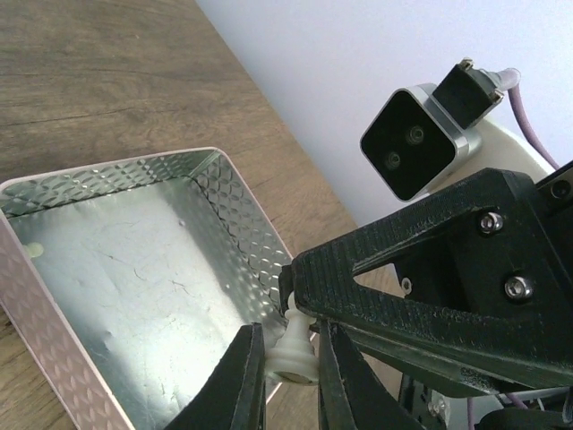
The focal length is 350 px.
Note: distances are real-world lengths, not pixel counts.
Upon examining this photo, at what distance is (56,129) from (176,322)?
0.534ft

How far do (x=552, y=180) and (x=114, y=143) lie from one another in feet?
0.94

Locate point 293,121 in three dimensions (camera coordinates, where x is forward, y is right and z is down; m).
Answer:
(0.573, 0.005, -0.158)

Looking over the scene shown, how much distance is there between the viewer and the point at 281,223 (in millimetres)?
395

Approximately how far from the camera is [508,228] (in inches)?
4.18

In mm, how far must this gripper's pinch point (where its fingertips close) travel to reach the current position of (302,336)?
15

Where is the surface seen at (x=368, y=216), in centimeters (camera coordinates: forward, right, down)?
(58.4, 13.0, -0.3)

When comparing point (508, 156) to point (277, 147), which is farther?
point (277, 147)

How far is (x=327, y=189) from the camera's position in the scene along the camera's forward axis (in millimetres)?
524

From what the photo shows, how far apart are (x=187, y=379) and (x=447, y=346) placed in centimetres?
19.2

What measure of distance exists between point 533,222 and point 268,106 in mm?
452

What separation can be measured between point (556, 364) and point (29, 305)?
0.20 meters

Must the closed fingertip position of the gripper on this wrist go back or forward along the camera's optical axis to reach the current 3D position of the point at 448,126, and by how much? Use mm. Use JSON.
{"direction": "forward", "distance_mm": 53}

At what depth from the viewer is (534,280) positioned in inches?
3.87

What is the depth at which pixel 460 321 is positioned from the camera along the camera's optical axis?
0.09 metres

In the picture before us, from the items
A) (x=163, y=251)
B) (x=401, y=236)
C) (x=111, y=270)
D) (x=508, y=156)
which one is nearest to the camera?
(x=401, y=236)

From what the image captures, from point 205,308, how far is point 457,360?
205 mm

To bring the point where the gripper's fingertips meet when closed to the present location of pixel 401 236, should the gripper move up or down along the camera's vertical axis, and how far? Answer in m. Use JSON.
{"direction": "up", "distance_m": 0.029}

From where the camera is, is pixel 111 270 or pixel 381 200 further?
pixel 381 200

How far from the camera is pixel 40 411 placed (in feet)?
0.56

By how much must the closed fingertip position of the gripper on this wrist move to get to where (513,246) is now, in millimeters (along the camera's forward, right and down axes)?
(9, 66, -26)

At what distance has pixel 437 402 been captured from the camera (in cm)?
43.0

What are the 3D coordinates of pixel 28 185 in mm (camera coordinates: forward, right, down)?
(177, -134, -16)

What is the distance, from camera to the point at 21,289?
162 millimetres

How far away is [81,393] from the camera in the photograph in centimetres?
16.4

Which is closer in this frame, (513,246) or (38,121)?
(513,246)

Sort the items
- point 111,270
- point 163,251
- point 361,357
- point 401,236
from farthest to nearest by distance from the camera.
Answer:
point 163,251 → point 111,270 → point 401,236 → point 361,357
